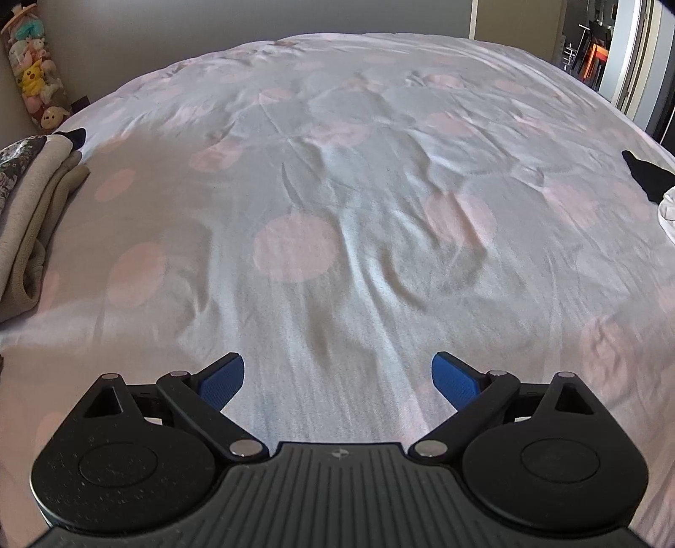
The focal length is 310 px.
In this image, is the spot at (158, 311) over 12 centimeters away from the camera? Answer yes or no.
yes
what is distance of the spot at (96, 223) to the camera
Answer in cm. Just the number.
29
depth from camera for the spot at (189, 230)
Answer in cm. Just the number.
27
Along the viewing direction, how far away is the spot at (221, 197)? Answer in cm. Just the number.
29
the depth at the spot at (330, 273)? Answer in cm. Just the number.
23
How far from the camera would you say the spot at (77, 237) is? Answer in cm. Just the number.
28
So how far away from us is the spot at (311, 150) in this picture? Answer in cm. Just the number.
33
